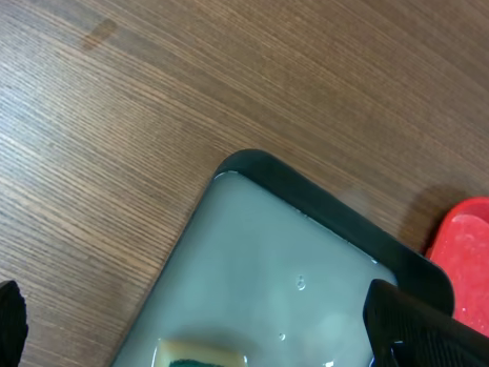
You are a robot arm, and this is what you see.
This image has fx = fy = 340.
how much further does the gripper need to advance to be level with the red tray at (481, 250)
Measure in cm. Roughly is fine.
16
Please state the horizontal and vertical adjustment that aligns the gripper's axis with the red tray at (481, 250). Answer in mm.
right: 242, down: 108
